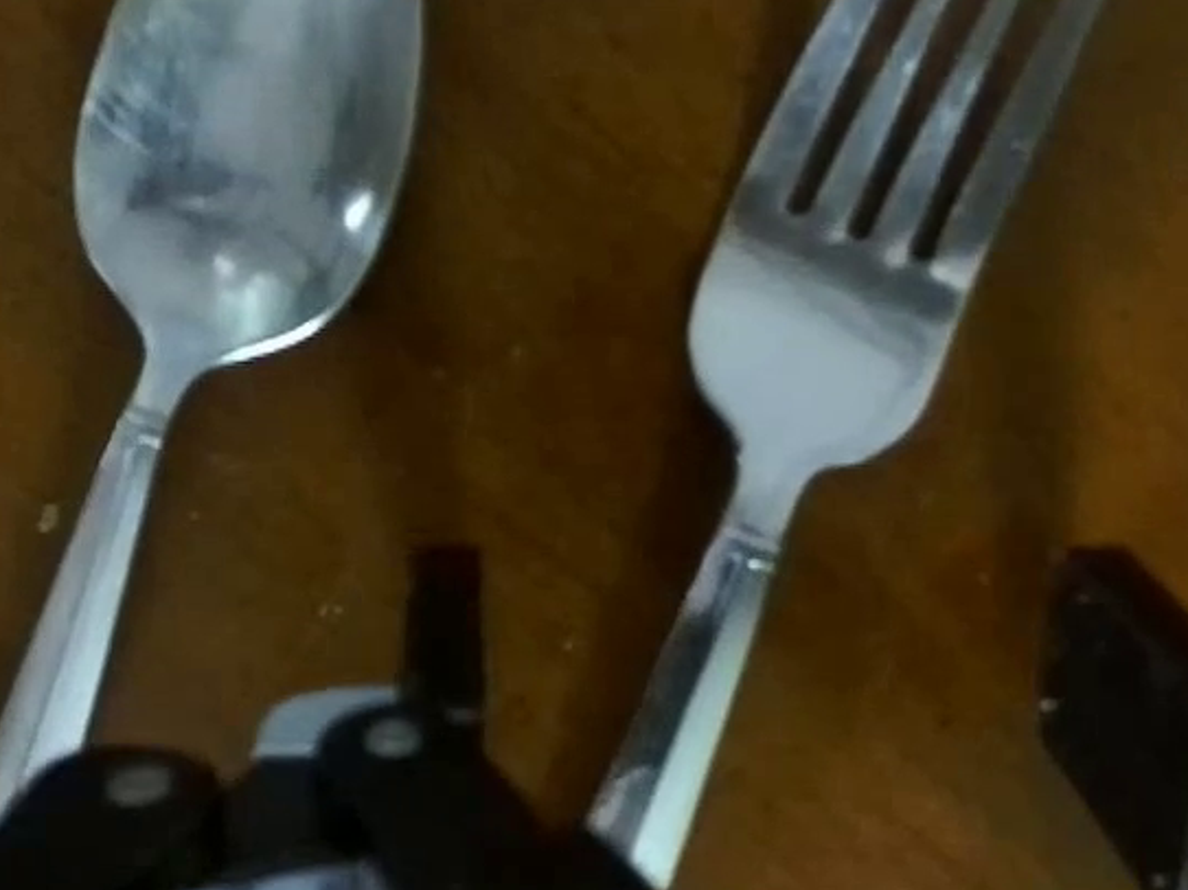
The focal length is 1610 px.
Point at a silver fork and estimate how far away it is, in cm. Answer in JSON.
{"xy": [816, 334], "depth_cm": 17.0}
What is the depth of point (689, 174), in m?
0.173
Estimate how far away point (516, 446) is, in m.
0.174
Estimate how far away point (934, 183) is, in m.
0.172
